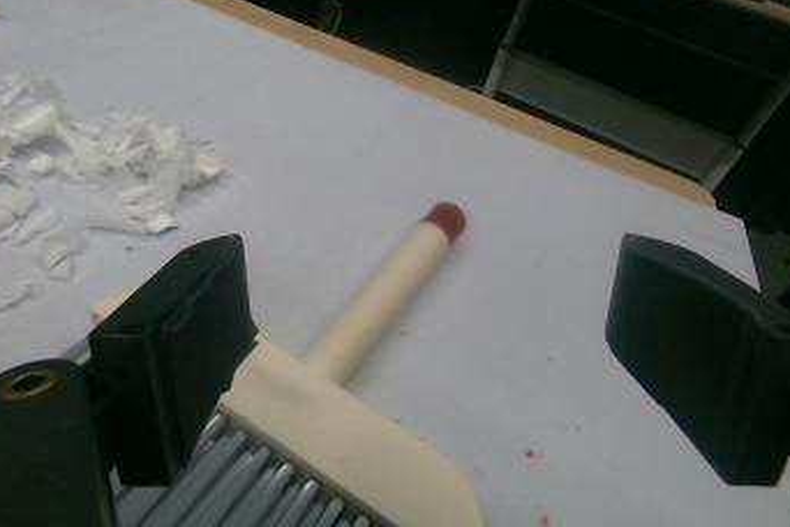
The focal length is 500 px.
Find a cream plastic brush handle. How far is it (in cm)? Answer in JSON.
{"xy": [340, 347], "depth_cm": 21.5}
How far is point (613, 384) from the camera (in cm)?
24.4
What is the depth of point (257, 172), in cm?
30.5
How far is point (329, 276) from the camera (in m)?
0.254
